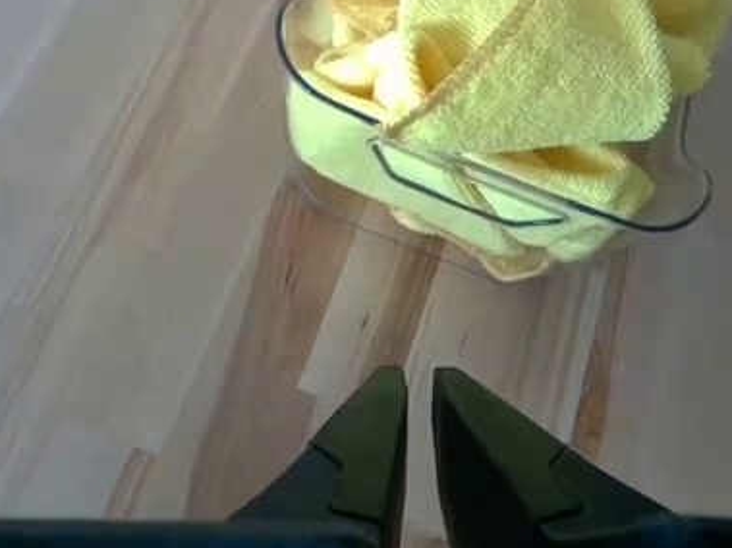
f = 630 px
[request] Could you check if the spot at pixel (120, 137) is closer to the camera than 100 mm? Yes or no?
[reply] no
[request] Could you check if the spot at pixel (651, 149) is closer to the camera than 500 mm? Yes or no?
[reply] yes
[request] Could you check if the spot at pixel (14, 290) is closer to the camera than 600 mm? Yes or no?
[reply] yes
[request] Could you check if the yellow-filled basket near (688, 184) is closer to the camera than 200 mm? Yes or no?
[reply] no
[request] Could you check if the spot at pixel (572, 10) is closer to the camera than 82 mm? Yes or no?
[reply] no
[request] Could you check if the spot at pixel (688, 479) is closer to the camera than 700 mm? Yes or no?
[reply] yes
